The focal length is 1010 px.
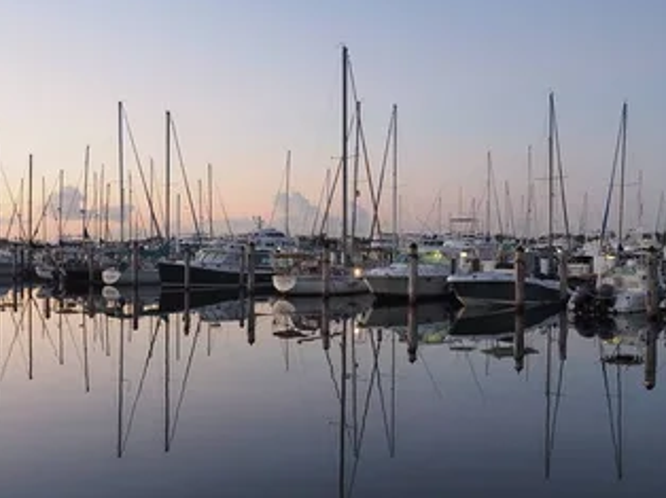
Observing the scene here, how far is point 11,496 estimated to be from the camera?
495 inches

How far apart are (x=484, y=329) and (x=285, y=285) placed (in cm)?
1836

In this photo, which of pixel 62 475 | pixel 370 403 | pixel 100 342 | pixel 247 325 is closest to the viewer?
pixel 62 475

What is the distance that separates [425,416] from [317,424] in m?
2.22

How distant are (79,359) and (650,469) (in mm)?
17394

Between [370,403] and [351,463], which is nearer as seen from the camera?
[351,463]

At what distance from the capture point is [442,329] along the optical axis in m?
38.1

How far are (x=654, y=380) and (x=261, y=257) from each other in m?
53.7

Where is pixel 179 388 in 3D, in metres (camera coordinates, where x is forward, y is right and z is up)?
(22.56, -3.46, -3.15)

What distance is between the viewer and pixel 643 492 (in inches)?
531

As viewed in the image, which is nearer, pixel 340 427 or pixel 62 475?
pixel 62 475

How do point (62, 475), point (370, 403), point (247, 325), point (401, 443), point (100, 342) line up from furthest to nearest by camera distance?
point (247, 325), point (100, 342), point (370, 403), point (401, 443), point (62, 475)

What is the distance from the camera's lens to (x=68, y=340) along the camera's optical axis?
1297 inches

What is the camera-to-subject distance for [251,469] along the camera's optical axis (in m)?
14.6

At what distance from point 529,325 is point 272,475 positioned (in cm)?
2747

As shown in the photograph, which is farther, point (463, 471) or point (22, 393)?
point (22, 393)

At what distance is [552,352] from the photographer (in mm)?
30438

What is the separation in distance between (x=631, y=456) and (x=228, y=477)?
6307mm

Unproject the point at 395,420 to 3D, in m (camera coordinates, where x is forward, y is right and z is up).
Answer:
(18.93, 1.15, -3.21)

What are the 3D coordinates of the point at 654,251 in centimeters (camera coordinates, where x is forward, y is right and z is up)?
(4548, 1406, -12)

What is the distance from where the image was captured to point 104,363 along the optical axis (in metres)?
26.8

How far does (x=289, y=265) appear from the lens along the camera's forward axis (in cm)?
5973

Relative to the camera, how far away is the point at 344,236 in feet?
174
